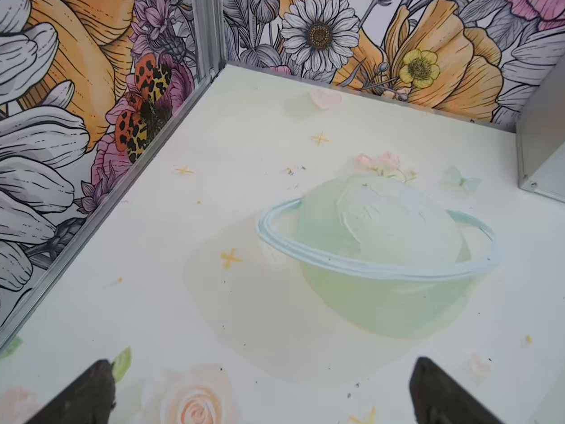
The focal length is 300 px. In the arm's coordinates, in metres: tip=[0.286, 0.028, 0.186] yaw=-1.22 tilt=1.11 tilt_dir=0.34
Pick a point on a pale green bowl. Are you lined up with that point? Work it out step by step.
Pale green bowl: at (380, 272)
Spot straight below the gripper: (264, 422)
Error right in the image ≈ 0.120 m
Error up in the image ≈ 0.122 m
Image right, in the arm's axes = (cos(yaw), sin(yaw)) = (cos(-1.22), sin(-1.22)) = (0.344, -0.939)
Image up, in the arm's axes = (-sin(yaw), cos(yaw)) = (0.939, 0.344)
Move = error right * image right + error up * image up = 0.120 * (0.344, -0.939) + 0.122 * (0.939, 0.344) = (0.156, -0.071) m
New position = tip + move = (0.286, 0.028) + (0.156, -0.071) = (0.442, -0.043) m
Distance to move = sqrt(0.156^2 + (-0.071)^2) = 0.171 m
Lined up (within 0.02 m)? 0.171 >= 0.02, so no
